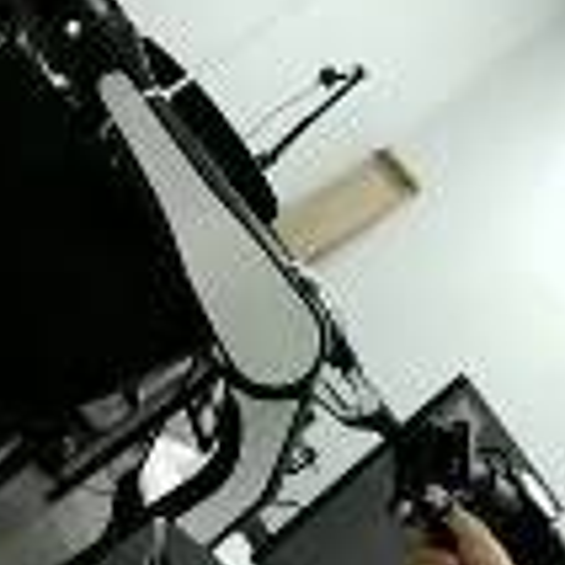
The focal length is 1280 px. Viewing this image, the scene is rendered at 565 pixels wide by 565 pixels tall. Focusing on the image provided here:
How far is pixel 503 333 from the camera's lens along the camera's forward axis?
4.72 meters

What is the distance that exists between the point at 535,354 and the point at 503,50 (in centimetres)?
168.8

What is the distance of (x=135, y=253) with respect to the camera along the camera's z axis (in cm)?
171.1

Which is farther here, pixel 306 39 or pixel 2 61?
pixel 306 39

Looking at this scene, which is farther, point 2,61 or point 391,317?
point 391,317

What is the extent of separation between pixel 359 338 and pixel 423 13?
1.40 meters

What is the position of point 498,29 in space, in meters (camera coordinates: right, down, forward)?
(0.900, -1.062, 5.602)

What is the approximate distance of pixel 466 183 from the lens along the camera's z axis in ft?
17.57

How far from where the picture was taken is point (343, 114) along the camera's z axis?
5513mm

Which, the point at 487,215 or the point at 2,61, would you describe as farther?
the point at 487,215

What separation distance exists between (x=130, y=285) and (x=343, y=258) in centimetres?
372.6

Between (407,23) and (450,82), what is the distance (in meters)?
0.37

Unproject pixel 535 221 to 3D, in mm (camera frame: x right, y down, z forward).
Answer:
(955, -229, 5013)

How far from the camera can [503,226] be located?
508.1 cm

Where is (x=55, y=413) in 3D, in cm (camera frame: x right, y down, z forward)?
(-32.1, 18.5, 179.2)

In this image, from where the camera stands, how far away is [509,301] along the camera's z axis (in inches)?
189.46

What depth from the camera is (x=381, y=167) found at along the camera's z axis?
5.61m

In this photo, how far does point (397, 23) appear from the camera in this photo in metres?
5.39

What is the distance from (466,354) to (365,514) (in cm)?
303.1

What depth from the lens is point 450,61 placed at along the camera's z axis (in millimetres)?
5583

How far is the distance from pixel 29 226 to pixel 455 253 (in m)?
3.56
